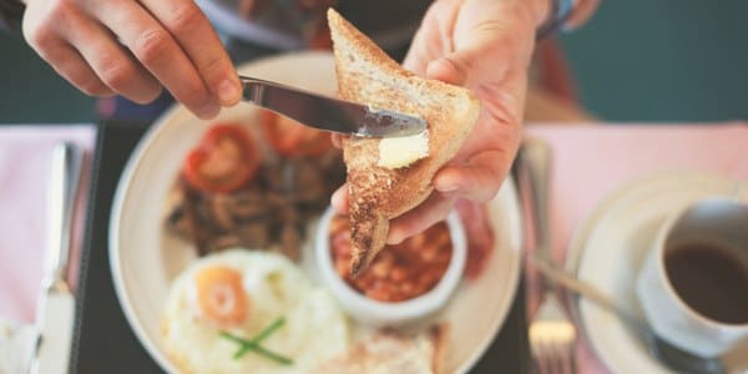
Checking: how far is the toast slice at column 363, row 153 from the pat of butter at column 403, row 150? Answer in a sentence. Measured point to point, the toast slice at column 363, row 153 and the pat of butter at column 403, row 150 are 0.023 meters apart.
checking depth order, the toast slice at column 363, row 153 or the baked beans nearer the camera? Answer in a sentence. In this photo, of the toast slice at column 363, row 153 and the baked beans, the one closer to the camera is the toast slice.
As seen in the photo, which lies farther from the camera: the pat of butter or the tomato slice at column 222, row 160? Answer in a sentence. Between the tomato slice at column 222, row 160 and the pat of butter, the one that lies farther from the camera is the tomato slice.
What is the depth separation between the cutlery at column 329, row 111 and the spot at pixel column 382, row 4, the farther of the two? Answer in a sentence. How much farther the spot at pixel column 382, row 4 is than the cutlery at column 329, row 111 from the camera: 0.195 meters.
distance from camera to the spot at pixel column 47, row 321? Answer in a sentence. The distance between the lens and the spot at pixel column 47, row 321 is 0.640 meters.
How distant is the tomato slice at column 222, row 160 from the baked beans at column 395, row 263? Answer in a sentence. A string stretched from the baked beans at column 395, row 263 to the tomato slice at column 222, row 160 would measure 0.136 meters.
